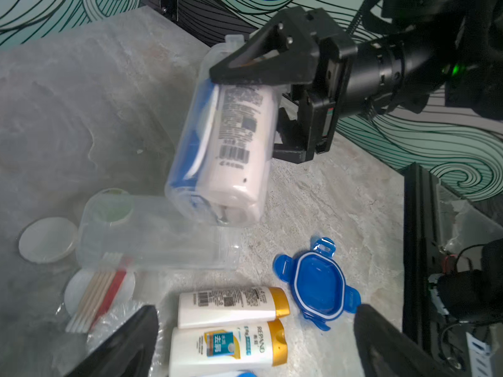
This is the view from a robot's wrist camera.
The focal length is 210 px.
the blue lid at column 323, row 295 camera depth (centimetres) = 28.8
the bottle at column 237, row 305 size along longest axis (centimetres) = 11.8
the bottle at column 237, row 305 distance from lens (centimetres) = 22.7
